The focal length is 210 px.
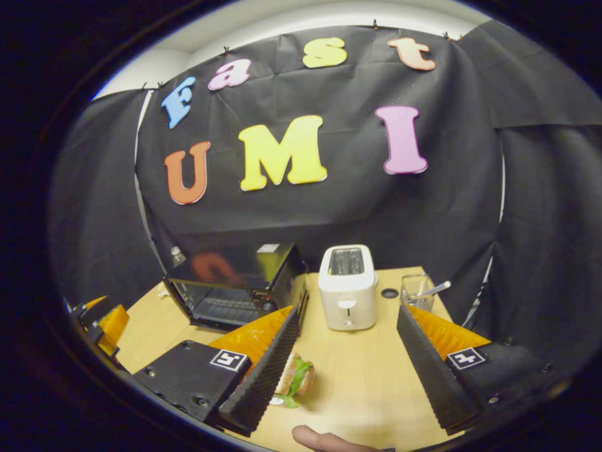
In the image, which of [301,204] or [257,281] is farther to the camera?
[301,204]

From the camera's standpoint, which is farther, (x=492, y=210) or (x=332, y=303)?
(x=492, y=210)

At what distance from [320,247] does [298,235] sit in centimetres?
10.3

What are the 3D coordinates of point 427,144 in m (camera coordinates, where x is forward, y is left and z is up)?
(0.583, -0.454, 0.358)

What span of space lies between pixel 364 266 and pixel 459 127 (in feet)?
2.398

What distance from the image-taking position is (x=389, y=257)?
2.457 ft

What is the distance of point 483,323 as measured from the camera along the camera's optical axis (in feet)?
1.809

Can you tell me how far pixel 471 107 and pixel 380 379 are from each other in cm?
109.4

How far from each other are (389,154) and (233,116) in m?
0.698

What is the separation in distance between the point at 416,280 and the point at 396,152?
0.506 metres

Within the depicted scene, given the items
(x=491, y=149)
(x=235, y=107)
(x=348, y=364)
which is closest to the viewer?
(x=348, y=364)

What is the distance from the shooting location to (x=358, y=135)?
660mm

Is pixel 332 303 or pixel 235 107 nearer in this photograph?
pixel 332 303

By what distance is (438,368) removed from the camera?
0.049 metres

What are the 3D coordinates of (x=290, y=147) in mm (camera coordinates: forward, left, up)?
(741, 52, 350)

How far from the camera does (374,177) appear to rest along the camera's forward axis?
0.685 meters

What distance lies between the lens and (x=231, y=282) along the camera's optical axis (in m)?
0.390

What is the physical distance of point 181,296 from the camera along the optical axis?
458mm

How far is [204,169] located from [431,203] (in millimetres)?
999

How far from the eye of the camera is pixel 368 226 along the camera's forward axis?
0.741 metres

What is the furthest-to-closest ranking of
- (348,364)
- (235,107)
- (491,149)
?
(235,107) > (491,149) > (348,364)

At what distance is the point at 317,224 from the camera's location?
78.9 centimetres

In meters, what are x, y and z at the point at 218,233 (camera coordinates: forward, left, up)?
(0.902, 0.395, -0.039)
